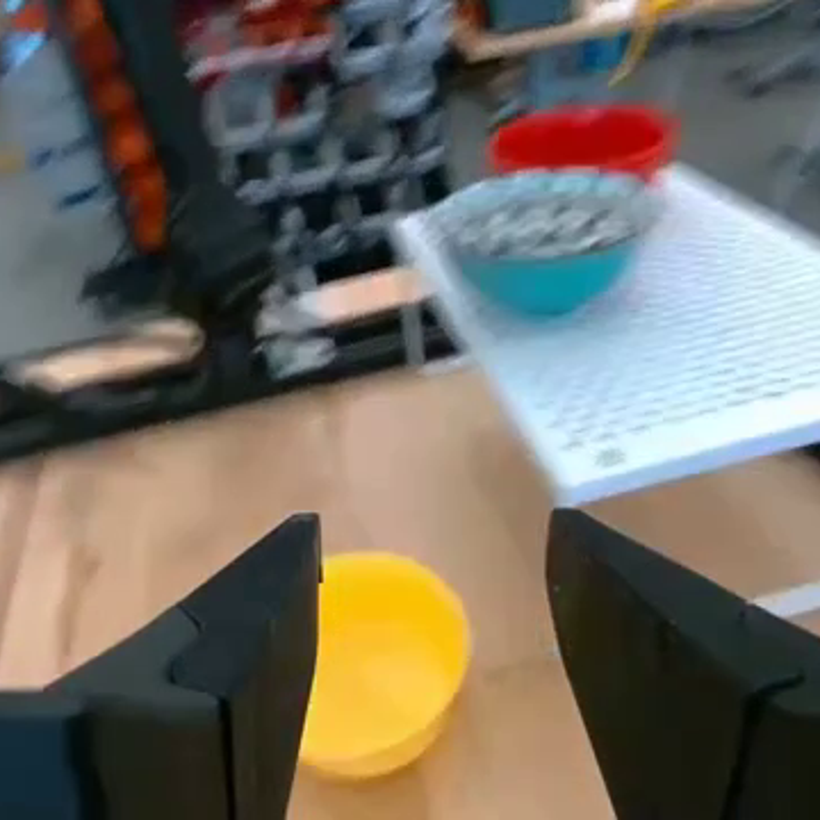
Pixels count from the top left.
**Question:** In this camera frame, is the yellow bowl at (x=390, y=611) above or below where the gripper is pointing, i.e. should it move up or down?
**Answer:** Looks like down.

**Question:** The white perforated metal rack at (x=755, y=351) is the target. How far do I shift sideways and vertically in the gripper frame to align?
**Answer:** The sideways and vertical offset from the gripper's axis to the white perforated metal rack at (x=755, y=351) is 18.3 cm right and 4.1 cm down.

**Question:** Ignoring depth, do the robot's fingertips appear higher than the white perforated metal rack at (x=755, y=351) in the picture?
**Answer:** No.

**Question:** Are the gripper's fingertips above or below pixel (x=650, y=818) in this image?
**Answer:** In the image, the gripper's fingertips are above pixel (x=650, y=818).

